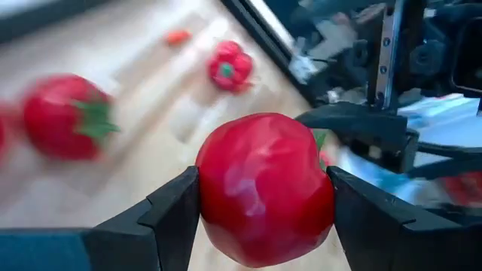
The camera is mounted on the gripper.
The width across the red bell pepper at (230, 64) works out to 60 mm.
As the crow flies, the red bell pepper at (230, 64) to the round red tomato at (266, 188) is 303 mm.
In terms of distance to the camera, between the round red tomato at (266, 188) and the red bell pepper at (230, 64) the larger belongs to the red bell pepper.
